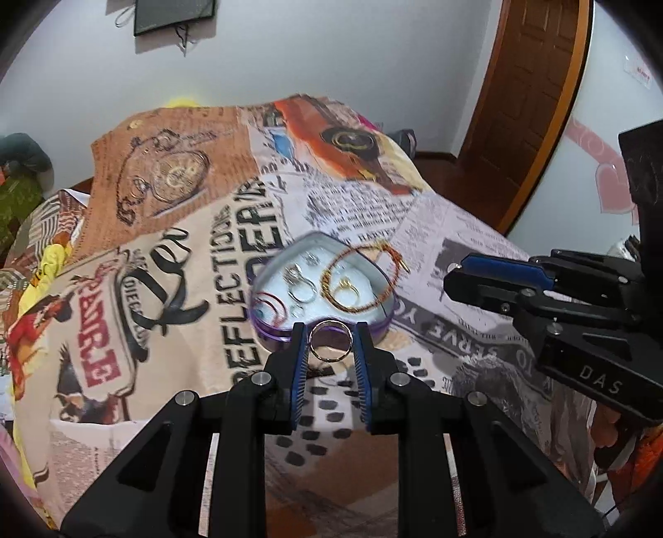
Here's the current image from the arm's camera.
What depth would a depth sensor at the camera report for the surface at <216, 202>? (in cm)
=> 28.9
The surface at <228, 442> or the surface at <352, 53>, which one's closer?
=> surface at <228, 442>
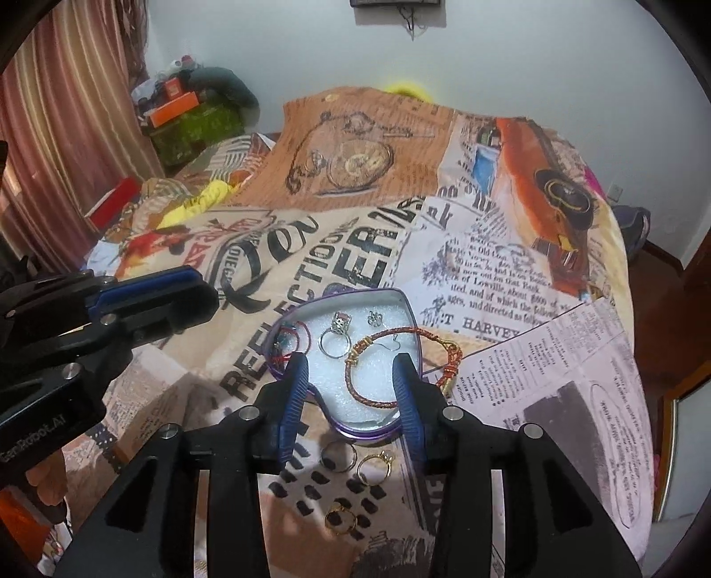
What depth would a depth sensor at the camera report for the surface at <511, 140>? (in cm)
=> 47.4
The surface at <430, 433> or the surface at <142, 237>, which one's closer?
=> surface at <430, 433>
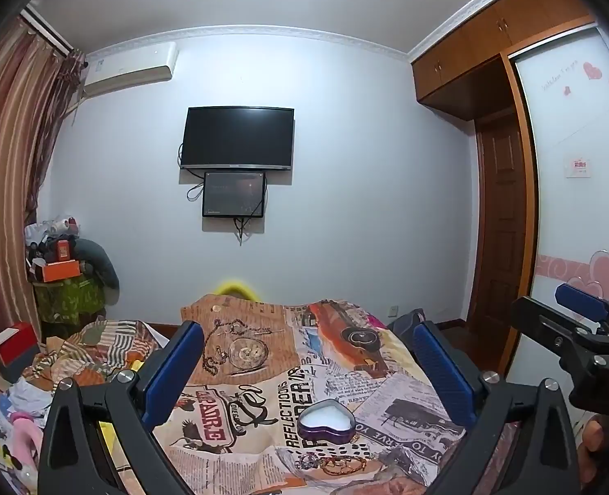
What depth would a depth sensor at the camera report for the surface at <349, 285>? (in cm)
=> 177.6
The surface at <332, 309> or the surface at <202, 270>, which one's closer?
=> surface at <332, 309>
